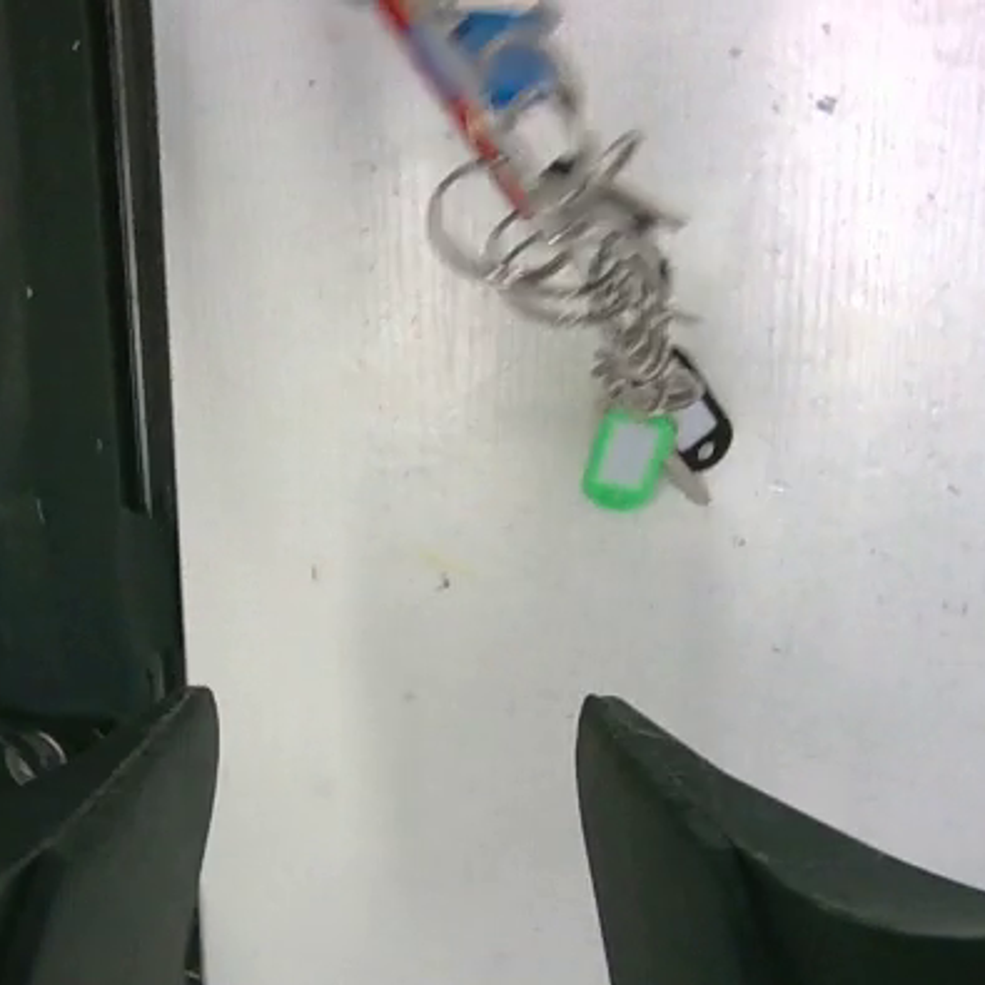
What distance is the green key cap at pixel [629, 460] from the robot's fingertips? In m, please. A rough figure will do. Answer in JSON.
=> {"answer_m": 0.19}
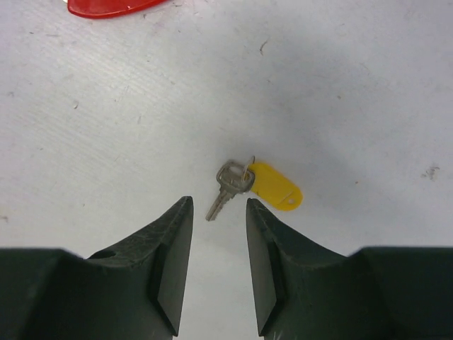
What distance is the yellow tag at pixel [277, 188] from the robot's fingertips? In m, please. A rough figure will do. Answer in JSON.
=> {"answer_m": 0.06}
